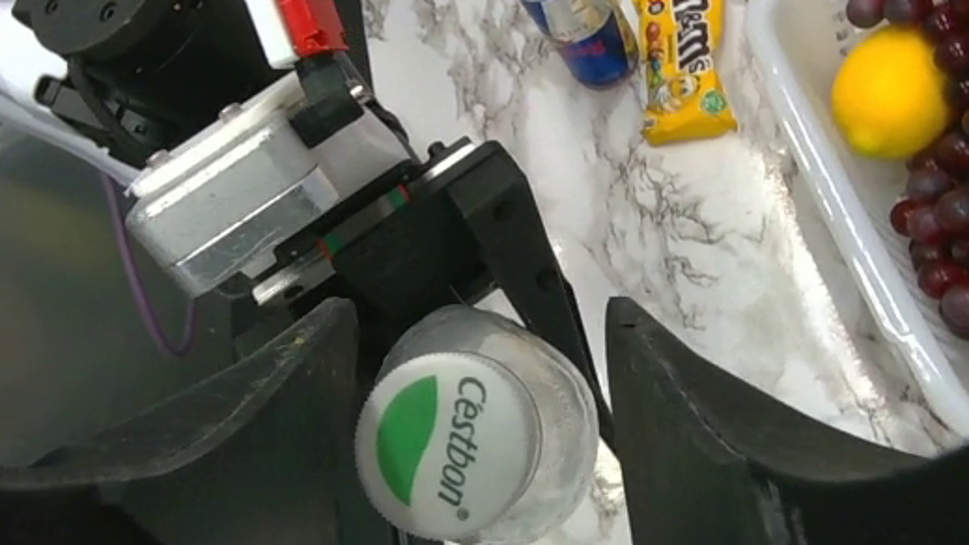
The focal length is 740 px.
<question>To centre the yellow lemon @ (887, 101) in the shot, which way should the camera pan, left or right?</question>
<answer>Right</answer>
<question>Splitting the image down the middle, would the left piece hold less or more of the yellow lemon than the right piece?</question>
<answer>Less</answer>
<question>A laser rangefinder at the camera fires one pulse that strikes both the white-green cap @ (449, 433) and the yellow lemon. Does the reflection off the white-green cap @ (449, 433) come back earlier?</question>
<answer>Yes</answer>
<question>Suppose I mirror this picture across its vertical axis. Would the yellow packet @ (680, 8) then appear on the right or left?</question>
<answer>Left</answer>
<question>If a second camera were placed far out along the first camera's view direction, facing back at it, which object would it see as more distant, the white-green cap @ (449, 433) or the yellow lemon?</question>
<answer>The white-green cap</answer>
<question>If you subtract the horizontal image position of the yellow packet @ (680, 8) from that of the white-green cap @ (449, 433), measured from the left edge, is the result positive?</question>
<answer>No</answer>
